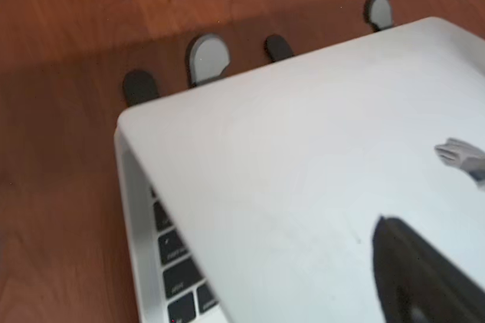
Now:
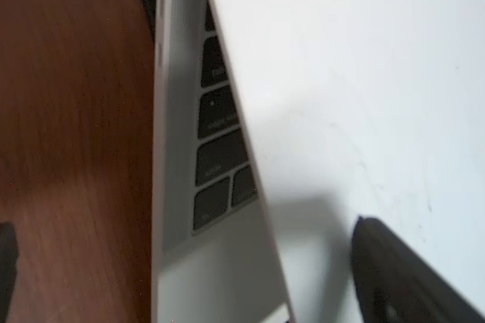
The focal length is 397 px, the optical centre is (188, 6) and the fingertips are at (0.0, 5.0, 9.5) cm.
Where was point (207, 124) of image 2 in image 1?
[166, 255]
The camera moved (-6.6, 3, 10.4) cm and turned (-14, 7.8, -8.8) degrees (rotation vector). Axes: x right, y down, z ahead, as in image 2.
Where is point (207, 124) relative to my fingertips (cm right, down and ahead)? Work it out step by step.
Same point in image 1: (166, 255)
Lens distortion: small
Without the rotation = (166, 255) rotated by (14, -7.8, 8.8) degrees = (89, 130)
Disparity in x = 89 - 207 = -118 px
Pixels from centre = 89 - 188 = -99 px
Depth = (focal length * move right - pixels from centre * move ahead) / disparity = (397 * (-6.6) - (-99) * 10.4) / (-118) = (-2620.2 - (-1029.6)) / (-118) = -1590.6 / (-118) = 13.5 cm
Right of the camera ≈ 0.6 cm
Down from the camera ≈ 3.7 cm
Offset = (right, down, depth) - fingertips = (0.6, 3.7, 13.5) - (0.0, 5.0, 9.5) = (0.6, -1.3, 4.0) cm
Between the fingers? no
